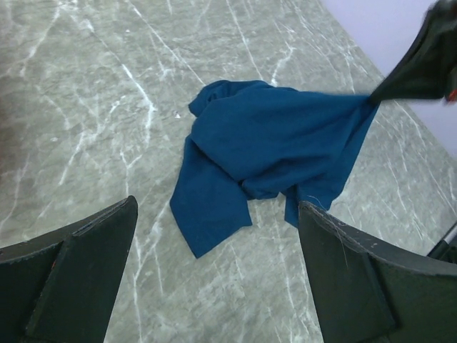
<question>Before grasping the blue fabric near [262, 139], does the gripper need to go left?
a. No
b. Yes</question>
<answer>a. No</answer>
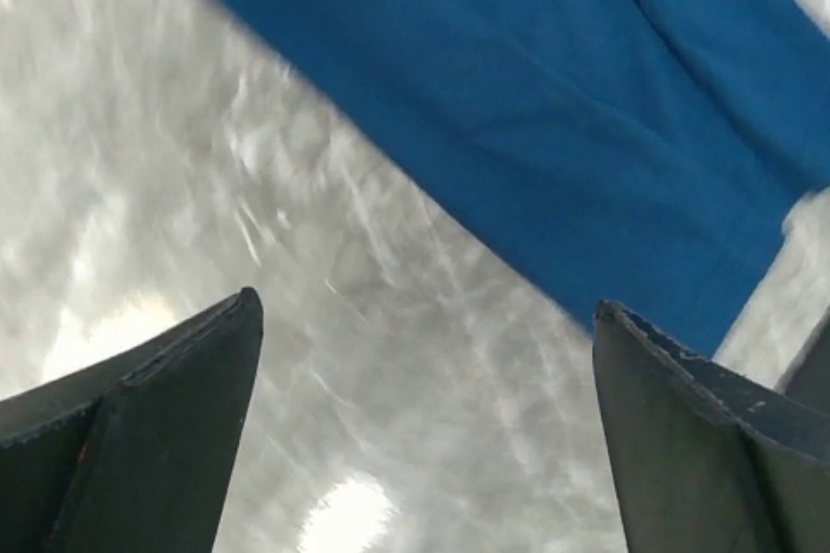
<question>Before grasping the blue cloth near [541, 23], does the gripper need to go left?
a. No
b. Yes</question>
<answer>a. No</answer>
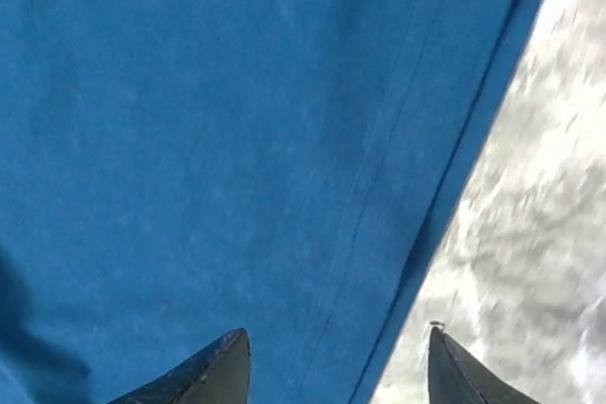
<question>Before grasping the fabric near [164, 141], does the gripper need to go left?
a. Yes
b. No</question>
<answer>a. Yes</answer>
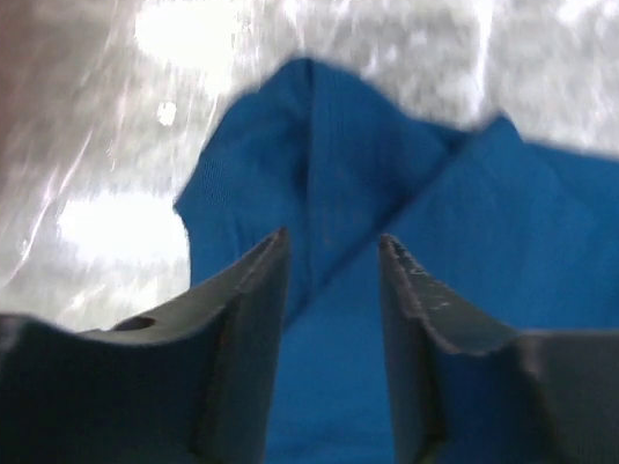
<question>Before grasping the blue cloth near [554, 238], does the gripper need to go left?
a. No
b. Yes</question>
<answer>a. No</answer>
